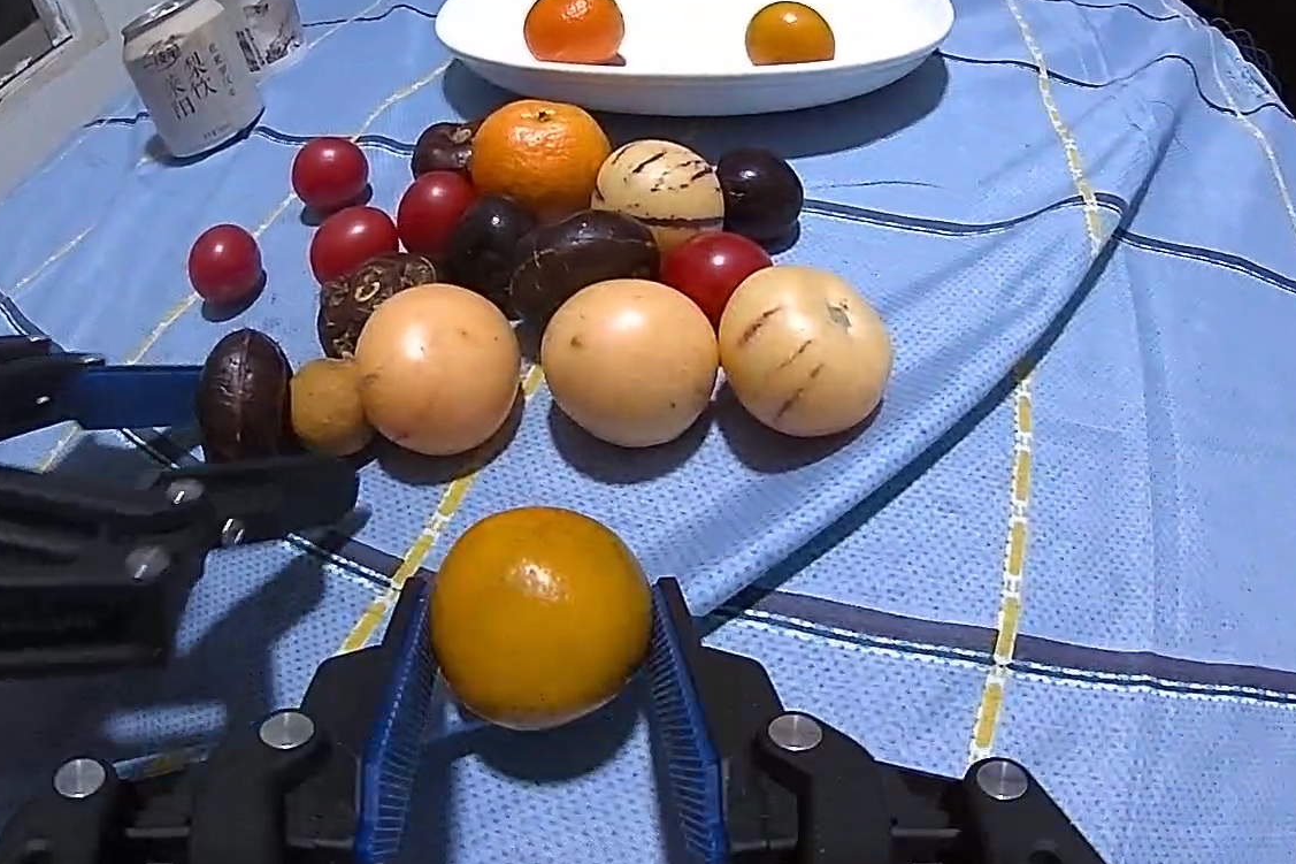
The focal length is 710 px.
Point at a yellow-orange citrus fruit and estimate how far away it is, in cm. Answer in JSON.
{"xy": [541, 617], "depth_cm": 10.0}
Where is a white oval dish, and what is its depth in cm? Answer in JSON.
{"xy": [886, 16], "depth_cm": 29.1}
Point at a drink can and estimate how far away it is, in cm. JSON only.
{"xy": [192, 74], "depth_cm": 31.4}
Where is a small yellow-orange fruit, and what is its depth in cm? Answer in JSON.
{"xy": [790, 33], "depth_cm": 23.7}
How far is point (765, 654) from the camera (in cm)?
13.4
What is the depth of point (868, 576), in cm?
13.9
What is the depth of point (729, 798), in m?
0.07
